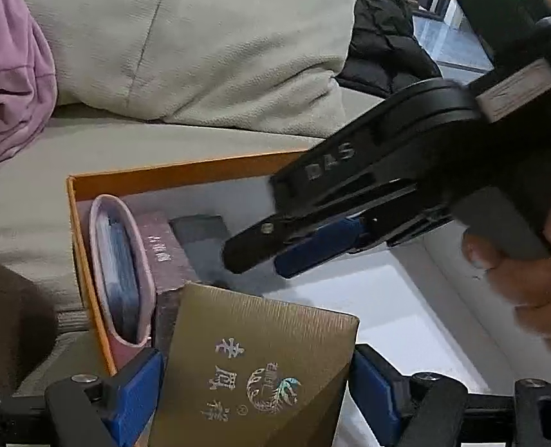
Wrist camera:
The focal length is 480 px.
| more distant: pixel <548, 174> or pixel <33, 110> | pixel <33, 110> |
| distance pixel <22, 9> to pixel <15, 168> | 0.15 m |
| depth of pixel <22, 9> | 0.36 m |
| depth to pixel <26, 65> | 0.36 m |
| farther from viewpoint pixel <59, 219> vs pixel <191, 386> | pixel <59, 219> |
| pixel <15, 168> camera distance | 0.38 m |
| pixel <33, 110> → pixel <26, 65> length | 0.05 m |
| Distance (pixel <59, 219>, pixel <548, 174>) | 0.33 m |
